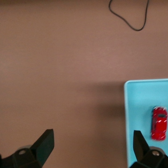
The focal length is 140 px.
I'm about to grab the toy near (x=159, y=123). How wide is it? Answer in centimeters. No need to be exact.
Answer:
Something like 5 cm.
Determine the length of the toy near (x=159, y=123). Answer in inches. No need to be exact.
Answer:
I'd say 4 in.
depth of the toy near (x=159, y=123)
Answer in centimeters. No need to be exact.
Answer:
The depth is 41 cm.
